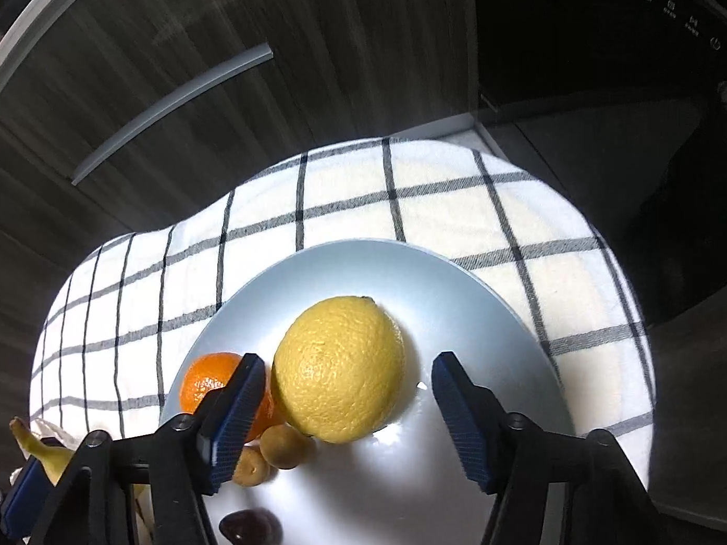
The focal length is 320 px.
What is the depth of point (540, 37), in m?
0.31
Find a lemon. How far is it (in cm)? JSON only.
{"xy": [340, 374], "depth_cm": 10.8}
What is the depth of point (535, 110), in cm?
43.8
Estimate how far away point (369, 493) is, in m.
0.13
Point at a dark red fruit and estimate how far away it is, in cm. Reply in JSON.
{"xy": [246, 532], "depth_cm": 11.7}
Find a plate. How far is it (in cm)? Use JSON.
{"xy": [447, 290], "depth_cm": 14.4}
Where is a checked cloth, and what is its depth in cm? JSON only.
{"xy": [395, 196], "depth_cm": 19.5}
